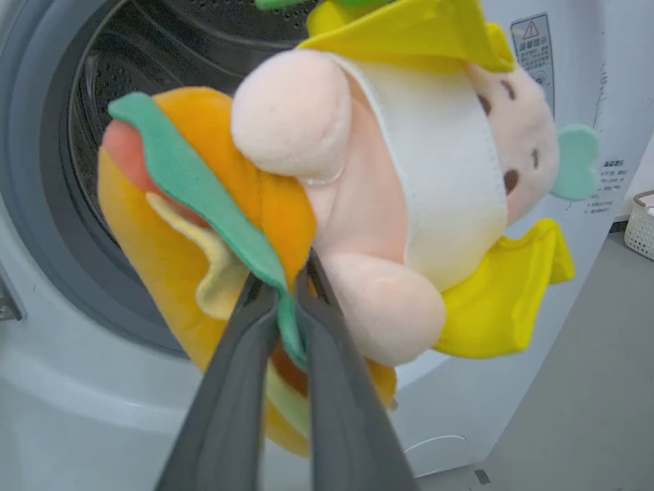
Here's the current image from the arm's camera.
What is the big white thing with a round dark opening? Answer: It is a front-loading washing machine.
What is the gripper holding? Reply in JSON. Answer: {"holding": ["plush burger toy", "plush doll with yellow petals"]}
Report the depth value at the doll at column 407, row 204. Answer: roughly 103 millimeters
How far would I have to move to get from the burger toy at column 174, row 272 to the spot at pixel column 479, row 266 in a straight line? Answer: roughly 103 millimeters
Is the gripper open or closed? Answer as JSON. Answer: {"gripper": "closed"}
